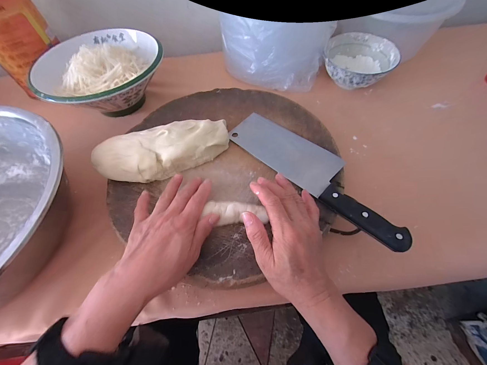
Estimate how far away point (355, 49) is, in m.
0.449
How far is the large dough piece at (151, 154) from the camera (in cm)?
33.3
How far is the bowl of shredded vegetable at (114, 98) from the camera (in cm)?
44.9
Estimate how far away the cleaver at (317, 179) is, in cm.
32.6
